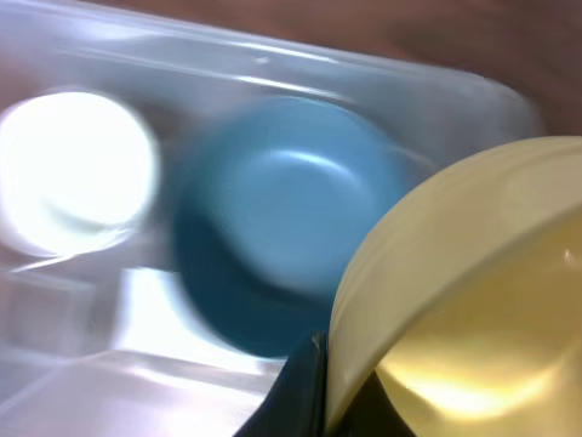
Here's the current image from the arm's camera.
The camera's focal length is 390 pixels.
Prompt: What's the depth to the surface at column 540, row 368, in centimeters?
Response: 11.3 cm

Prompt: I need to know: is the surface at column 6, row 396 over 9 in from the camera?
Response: yes

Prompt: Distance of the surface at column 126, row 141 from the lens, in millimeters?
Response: 360 mm

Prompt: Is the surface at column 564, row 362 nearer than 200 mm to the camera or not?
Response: yes

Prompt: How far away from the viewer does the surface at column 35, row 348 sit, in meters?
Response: 0.369 m

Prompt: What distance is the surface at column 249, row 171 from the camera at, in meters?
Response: 0.309 m

